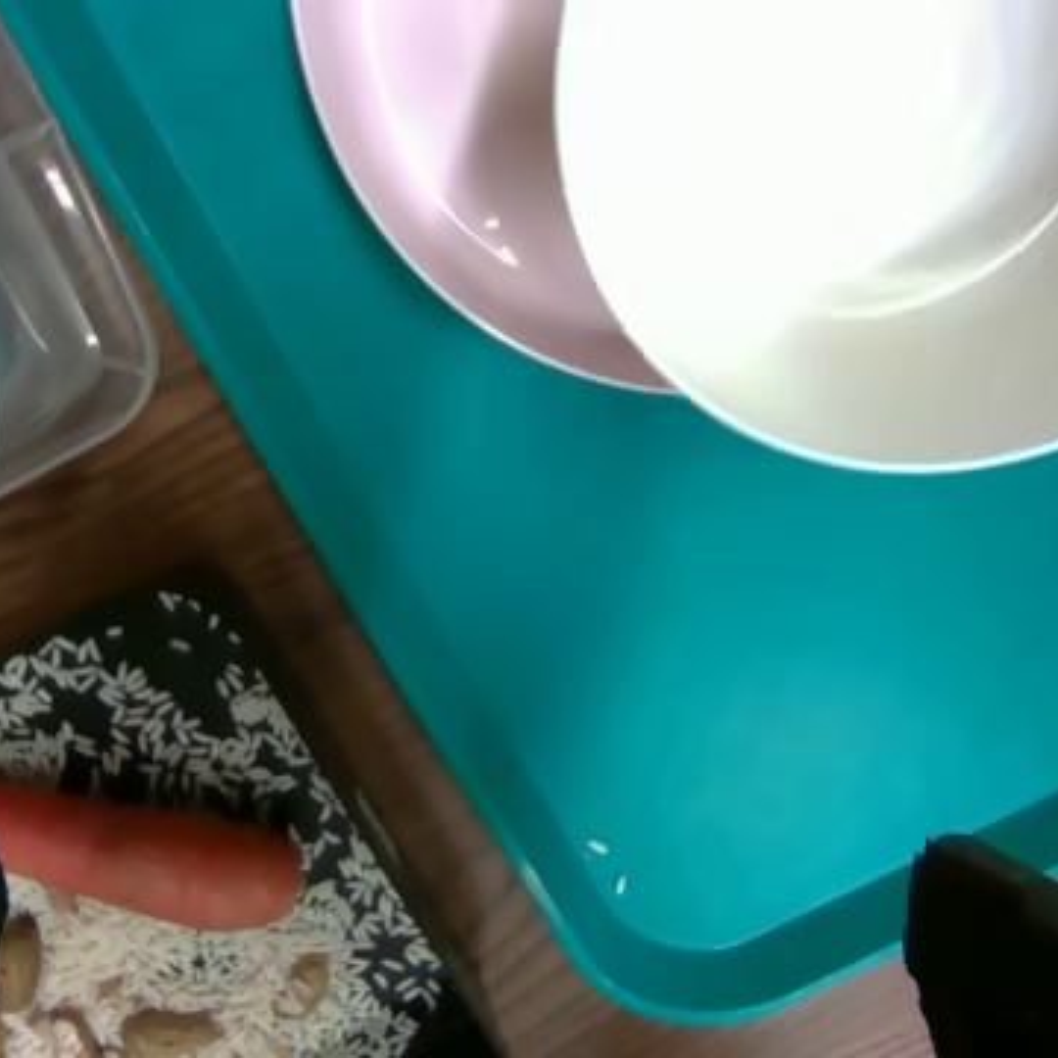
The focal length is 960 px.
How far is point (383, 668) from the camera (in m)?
0.268
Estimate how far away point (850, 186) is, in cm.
22.5
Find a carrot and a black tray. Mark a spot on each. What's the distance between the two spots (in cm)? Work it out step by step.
Carrot: at (74, 841), depth ≈ 24.5 cm
Black tray: at (251, 733), depth ≈ 26.4 cm
Offset in the image plane ≈ 4.8 cm
Depth offset = 26.4 - 24.5 = 1.9 cm
Straight-line distance = √(offset in the image plane² + depth offset²) = √(4.8² + 1.9²) = 5.2 cm
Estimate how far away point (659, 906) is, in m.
0.284
